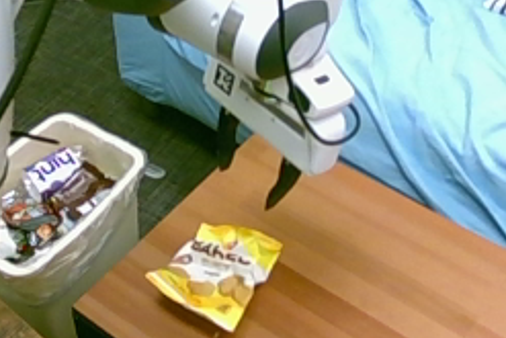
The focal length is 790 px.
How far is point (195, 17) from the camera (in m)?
0.768
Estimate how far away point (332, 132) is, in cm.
86.9
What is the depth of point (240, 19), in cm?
74.4
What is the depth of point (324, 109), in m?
0.844
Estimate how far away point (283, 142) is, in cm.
91.6
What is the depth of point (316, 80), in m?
0.856
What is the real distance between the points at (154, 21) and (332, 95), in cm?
20.7
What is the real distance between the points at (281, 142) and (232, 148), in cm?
11.2
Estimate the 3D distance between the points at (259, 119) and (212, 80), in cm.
8.7
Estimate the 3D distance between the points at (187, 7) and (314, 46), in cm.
13.1
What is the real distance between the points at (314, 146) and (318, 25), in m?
0.154
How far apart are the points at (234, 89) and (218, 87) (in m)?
0.030
